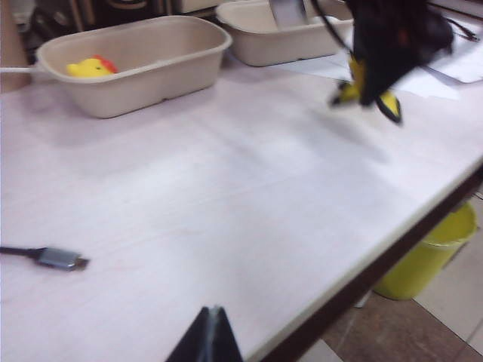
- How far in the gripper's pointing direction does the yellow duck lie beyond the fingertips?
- 26.4 cm
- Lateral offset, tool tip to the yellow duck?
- 14.0 cm left
